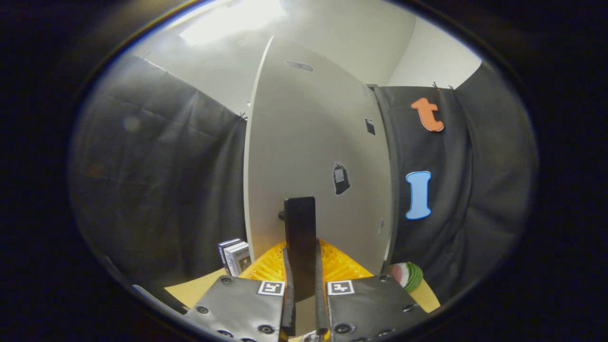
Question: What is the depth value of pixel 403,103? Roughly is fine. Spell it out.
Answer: Seven hundred twenty millimetres

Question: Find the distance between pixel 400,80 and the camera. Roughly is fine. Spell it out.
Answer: One thousand two hundred twenty-seven millimetres

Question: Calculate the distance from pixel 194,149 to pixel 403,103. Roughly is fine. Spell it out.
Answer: One thousand two hundred seventy-three millimetres

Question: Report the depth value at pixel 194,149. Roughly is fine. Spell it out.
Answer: Seven hundred one millimetres

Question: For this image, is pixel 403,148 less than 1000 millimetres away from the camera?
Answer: Yes

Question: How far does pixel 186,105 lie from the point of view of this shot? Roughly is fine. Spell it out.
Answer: Five hundred eighty-five millimetres

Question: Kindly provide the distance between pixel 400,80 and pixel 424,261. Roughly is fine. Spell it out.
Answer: Two thousand twenty-six millimetres

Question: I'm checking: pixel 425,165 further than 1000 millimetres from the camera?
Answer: No

